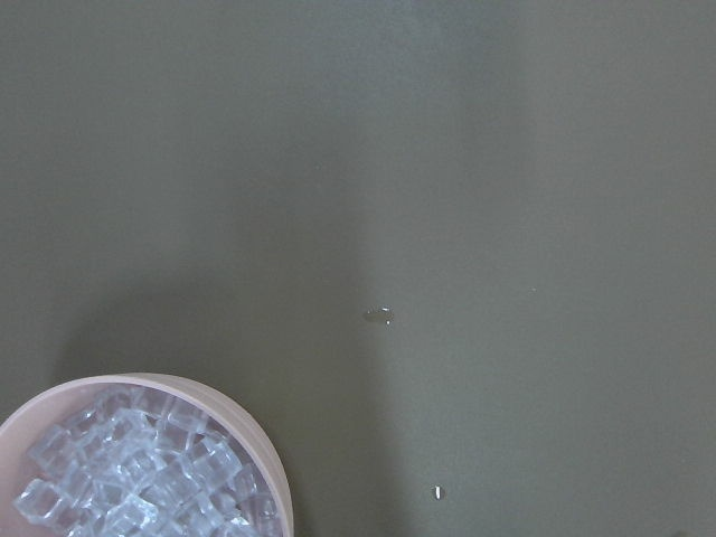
Find the depth of the spot at pixel (547, 71). Round it. Answer: around 35 centimeters
how far is it the spot at pixel (568, 190) to the spot at pixel (547, 71)
Round it. Answer: around 8 centimeters
How much is the distance from the spot at pixel (393, 213) to the spot at pixel (566, 441)? Round it. Answer: around 20 centimeters
What's the camera depth reading for the spot at pixel (566, 441)? Round it. Answer: around 37 centimeters
Say how far the spot at pixel (565, 150) is from the spot at pixel (161, 297). Round it. Answer: around 31 centimeters
